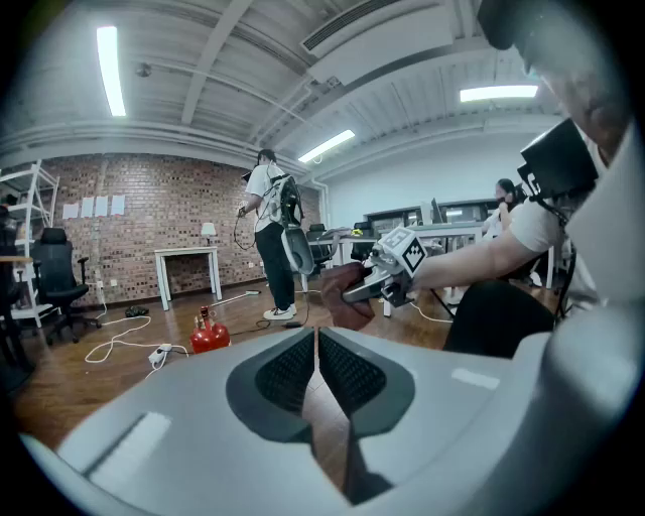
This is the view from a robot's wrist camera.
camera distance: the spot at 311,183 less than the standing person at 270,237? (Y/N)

N

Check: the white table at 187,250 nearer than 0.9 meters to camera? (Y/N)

N

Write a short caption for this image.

People working with handheld gripper devices in a brick-walled room.

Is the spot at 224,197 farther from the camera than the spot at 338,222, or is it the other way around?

the spot at 338,222

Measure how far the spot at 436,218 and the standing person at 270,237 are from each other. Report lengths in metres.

1.2 meters

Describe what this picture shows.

A fisheye view from a gripper shows its dark jaws holding a thin brown item in a room with a brick wall and wooden floor, where a person on the right holds another gripper device and someone wearing a backpack stands further back.

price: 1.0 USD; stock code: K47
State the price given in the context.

1.0 USD

